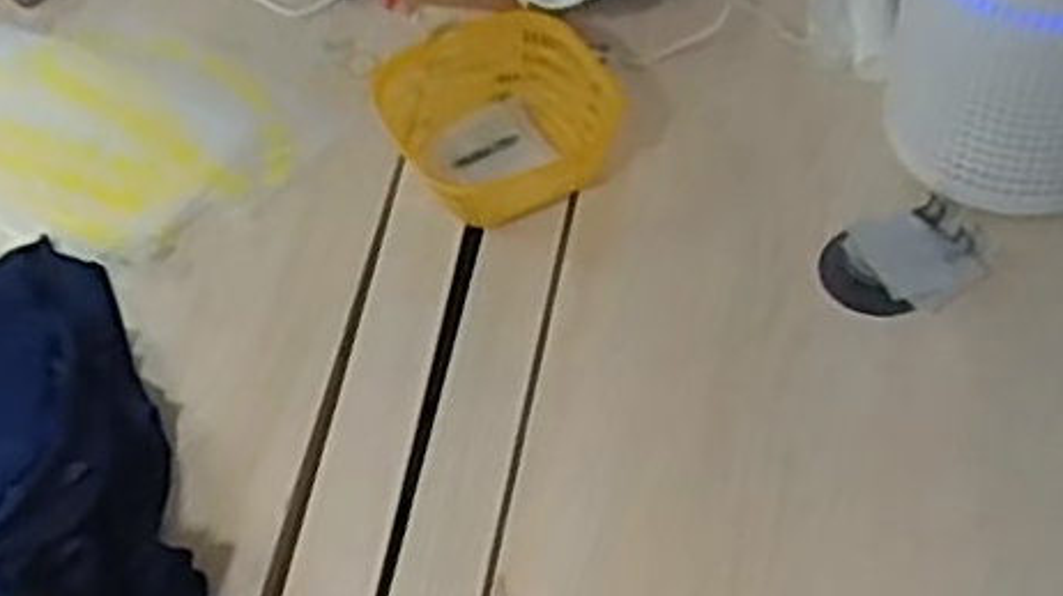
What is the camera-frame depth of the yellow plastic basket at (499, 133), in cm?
107.5
